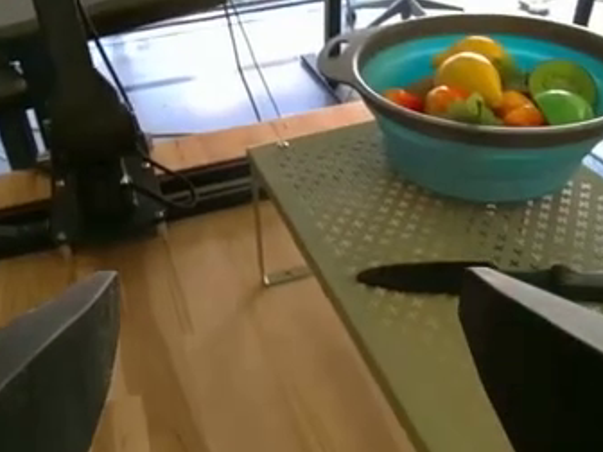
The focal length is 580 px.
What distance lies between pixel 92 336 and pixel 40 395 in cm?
1.7

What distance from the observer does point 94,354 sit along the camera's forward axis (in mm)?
89

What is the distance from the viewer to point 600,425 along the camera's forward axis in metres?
0.077

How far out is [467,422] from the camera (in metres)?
0.289

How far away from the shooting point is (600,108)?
42.7 cm

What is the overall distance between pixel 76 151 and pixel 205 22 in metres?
3.212

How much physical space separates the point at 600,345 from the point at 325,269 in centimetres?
29.6

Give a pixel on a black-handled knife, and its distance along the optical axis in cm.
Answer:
(576, 284), 34.8 cm

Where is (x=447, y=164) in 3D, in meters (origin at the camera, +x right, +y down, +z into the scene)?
(0.094, -0.041, 0.386)

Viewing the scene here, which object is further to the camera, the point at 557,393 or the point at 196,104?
the point at 196,104

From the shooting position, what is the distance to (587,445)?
7.9 cm

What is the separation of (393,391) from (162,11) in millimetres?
804

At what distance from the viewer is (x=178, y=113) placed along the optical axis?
2592 millimetres

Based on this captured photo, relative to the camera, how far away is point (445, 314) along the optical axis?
34.3 cm

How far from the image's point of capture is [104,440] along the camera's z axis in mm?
442

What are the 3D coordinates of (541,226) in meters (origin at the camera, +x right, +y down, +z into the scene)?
(0.155, 0.000, 0.396)

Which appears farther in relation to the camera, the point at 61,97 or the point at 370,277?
the point at 61,97

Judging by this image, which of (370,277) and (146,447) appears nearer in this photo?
(370,277)
